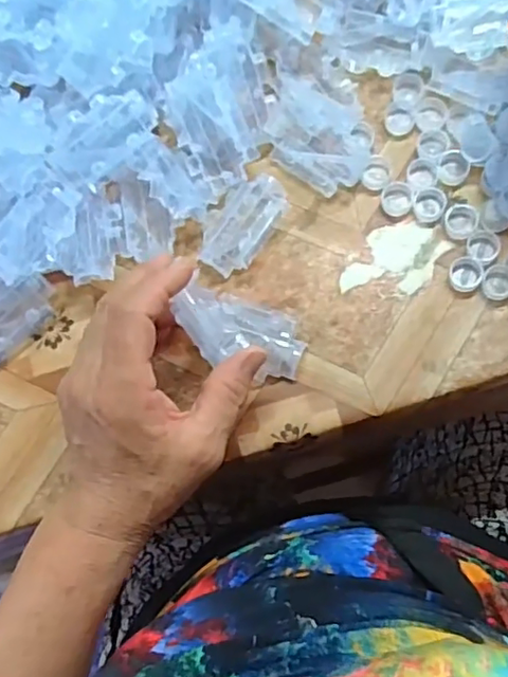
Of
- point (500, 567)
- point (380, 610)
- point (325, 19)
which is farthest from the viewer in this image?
point (325, 19)

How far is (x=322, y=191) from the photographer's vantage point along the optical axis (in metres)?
0.41

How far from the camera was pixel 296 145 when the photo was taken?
0.42 meters

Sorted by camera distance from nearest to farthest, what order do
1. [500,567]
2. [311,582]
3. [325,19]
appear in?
1. [311,582]
2. [500,567]
3. [325,19]

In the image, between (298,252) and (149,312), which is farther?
(298,252)

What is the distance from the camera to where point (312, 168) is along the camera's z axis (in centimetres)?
41.2

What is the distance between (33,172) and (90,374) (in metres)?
0.15

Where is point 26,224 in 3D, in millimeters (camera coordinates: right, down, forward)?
(-135, -65, 402)

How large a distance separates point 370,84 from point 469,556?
31.8cm

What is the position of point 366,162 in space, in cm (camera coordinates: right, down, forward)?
(7.5, -11.1, 41.1)

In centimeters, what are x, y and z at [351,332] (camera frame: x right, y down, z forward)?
(6.2, -0.1, 38.0)

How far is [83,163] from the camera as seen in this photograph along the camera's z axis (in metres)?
0.41

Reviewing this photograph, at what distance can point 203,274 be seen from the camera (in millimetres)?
409

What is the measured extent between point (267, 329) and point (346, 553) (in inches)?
5.65

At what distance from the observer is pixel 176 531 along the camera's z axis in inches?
20.67

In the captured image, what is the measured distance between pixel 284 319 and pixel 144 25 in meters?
0.20

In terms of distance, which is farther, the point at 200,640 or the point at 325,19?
the point at 325,19

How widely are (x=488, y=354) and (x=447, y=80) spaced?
0.603ft

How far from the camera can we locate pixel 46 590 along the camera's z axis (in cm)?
31.1

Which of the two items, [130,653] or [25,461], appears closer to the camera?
[130,653]

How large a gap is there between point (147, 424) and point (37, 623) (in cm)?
11.7

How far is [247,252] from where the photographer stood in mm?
392

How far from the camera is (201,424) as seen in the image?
32.0 centimetres
